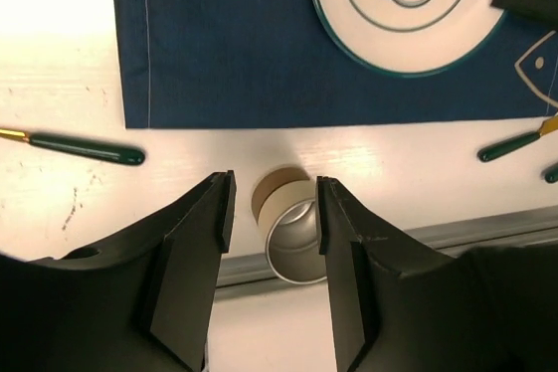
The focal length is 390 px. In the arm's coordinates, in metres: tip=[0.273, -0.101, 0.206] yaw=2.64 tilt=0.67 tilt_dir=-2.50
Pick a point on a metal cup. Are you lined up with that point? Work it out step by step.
Metal cup: at (293, 242)
Spot straight below the gripper: (210, 97)
Error right in the picture ~ 0.065 m
Error up in the picture ~ -0.132 m
Picture right, in the arm's axes = (cos(yaw), sin(yaw)) = (cos(2.64), sin(2.64)) = (-0.877, 0.481)
Picture up, in the arm's axes = (-sin(yaw), cos(yaw)) = (-0.481, -0.877)
Move = error right * picture right + error up * picture up = 0.065 * (-0.877, 0.481) + (-0.132) * (-0.481, -0.877) = (0.006, 0.147) m
Goal = tip + move = (0.273, -0.101) + (0.006, 0.147) = (0.279, 0.046) m
Distance to move = sqrt(0.006**2 + 0.147**2) = 0.147 m
Lined up (within 0.02 m)? 0.147 >= 0.02, so no
